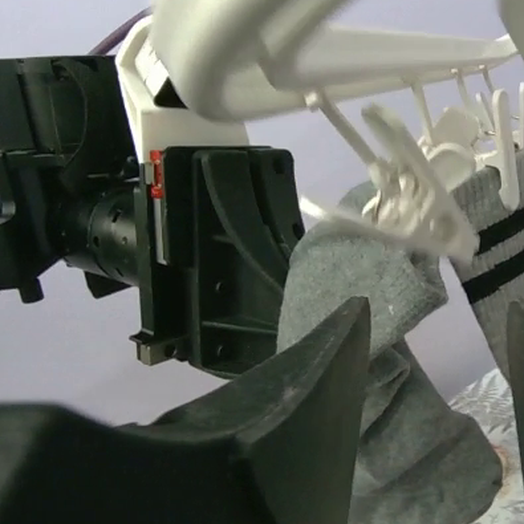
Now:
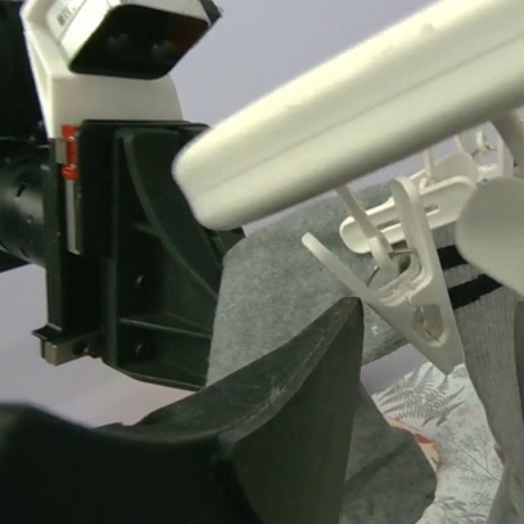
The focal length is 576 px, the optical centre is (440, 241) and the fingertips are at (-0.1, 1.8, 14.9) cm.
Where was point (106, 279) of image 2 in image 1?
[190, 287]
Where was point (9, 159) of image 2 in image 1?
[105, 193]
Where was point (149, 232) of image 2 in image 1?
[226, 241]
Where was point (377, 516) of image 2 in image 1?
[447, 503]
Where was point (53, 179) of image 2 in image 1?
[144, 199]
